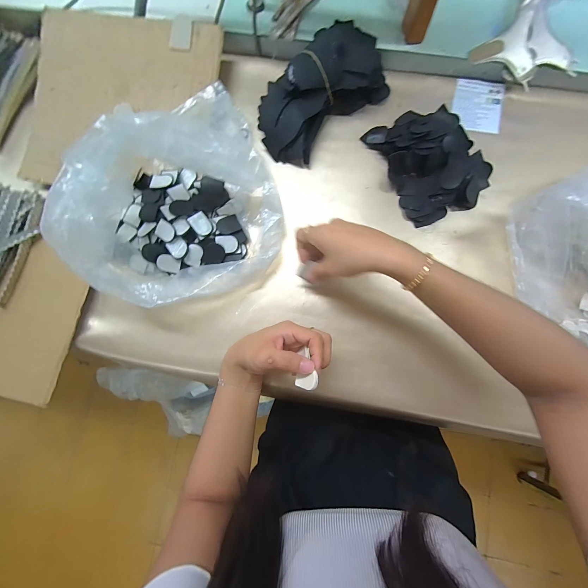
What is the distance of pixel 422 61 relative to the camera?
1.379 ft

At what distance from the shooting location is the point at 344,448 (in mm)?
411

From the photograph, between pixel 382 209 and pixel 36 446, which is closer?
pixel 382 209

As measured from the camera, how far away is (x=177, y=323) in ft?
1.29

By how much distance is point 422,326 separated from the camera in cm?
35.9

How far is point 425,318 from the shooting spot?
356mm

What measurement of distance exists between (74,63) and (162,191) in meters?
0.26

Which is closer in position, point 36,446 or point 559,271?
point 559,271

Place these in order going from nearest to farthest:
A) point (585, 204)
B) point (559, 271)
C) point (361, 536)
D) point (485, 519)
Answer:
point (361, 536) < point (585, 204) < point (559, 271) < point (485, 519)

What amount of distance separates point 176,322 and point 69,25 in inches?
19.18

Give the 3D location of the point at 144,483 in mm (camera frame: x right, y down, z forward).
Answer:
(-772, 975, 1353)

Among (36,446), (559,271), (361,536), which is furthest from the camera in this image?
(36,446)

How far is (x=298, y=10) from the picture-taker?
41.6 cm

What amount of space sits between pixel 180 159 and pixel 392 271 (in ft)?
0.90

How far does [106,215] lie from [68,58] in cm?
31.7

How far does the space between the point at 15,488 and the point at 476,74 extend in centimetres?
210.3

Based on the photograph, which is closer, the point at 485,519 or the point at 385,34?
the point at 385,34

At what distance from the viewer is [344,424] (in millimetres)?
445

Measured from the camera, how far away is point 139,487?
1338mm

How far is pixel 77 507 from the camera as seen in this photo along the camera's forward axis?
124.4cm

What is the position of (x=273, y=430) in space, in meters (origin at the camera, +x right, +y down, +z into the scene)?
(-0.040, 0.263, 0.504)

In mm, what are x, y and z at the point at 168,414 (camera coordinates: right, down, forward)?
(-456, 437, 953)

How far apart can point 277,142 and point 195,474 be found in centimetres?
47.3
